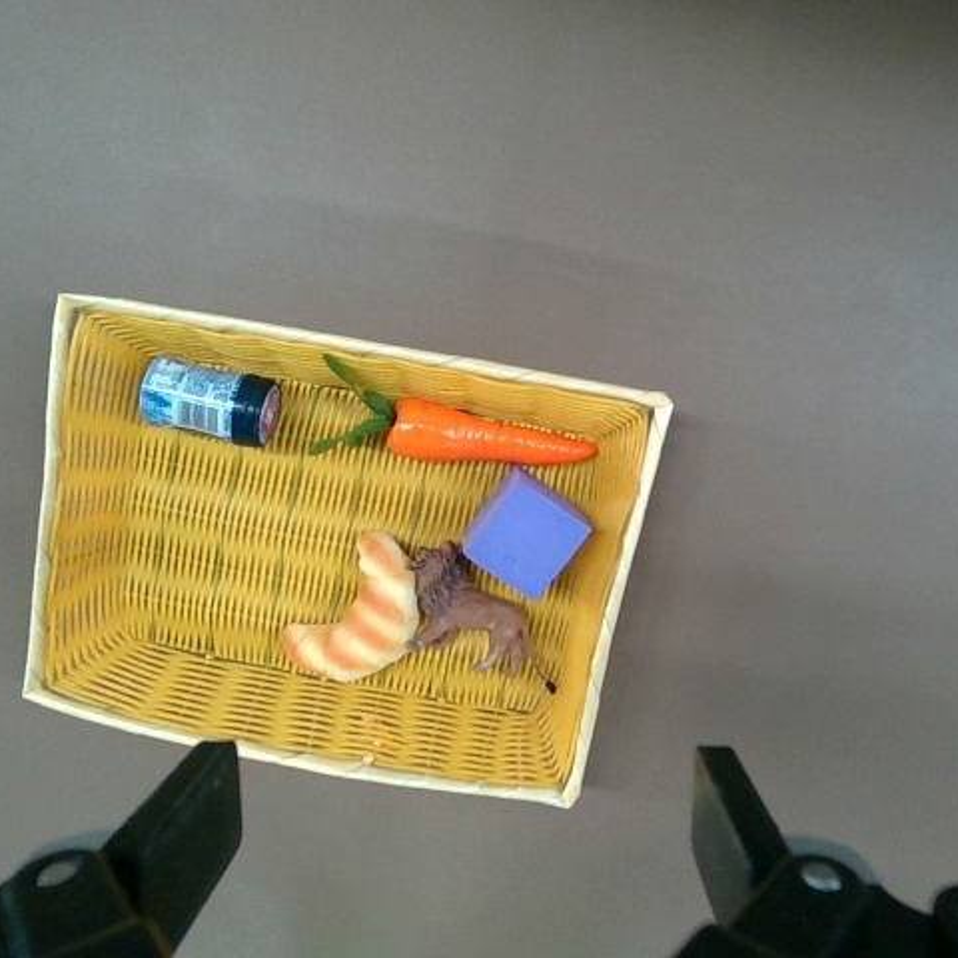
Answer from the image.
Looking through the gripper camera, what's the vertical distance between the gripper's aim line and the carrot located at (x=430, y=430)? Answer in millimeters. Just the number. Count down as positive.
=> -53
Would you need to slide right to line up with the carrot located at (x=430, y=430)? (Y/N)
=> N.
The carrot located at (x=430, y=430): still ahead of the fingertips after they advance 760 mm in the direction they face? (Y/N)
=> N.
